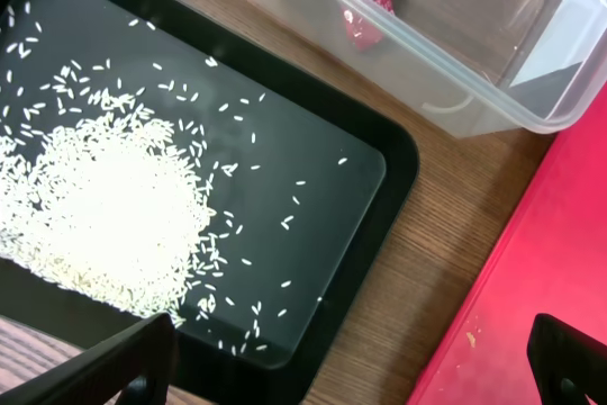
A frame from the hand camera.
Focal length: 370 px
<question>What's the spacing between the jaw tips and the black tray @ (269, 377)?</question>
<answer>Estimated at 170 millimetres.</answer>
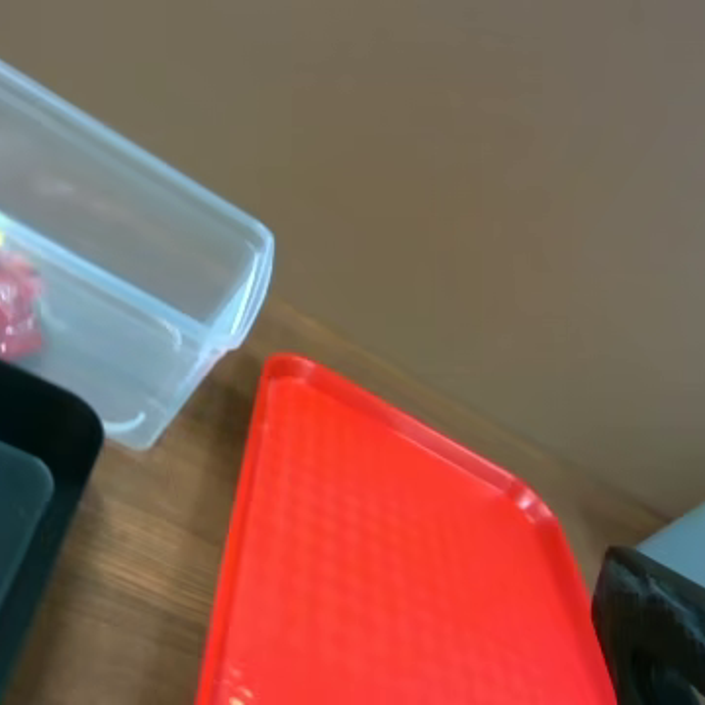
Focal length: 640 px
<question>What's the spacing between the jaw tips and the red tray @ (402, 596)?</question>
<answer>Estimated at 326 millimetres.</answer>
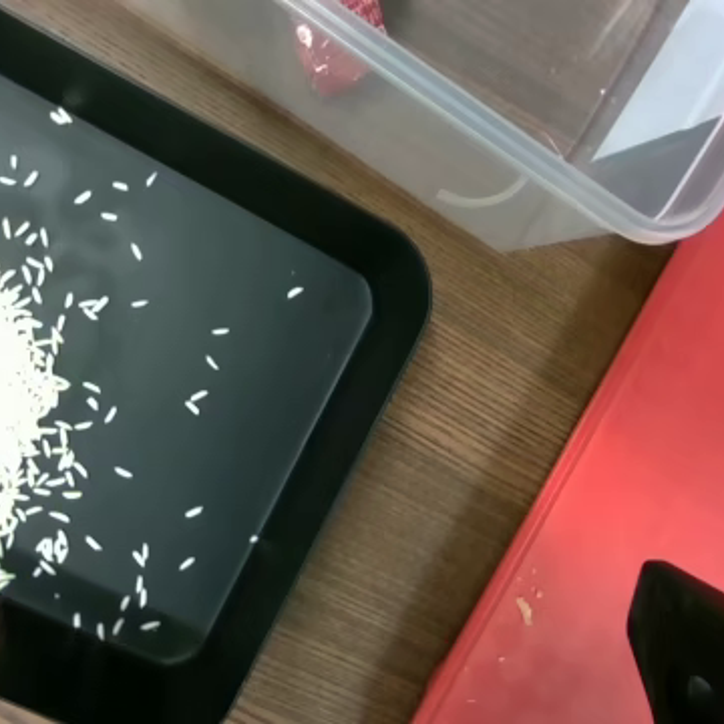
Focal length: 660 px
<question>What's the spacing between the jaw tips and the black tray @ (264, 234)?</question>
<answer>Estimated at 171 millimetres.</answer>
